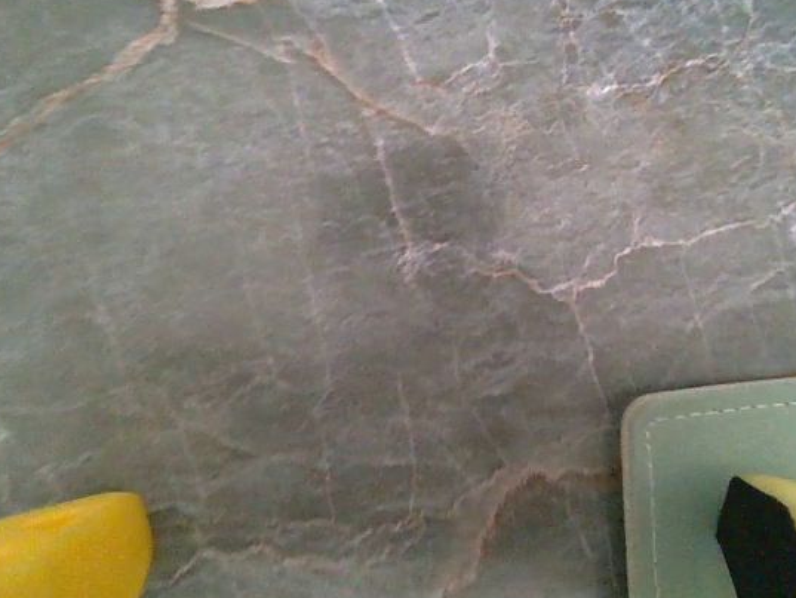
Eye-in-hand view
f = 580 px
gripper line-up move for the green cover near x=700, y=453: Right: 0.046 m; up: 0.003 m
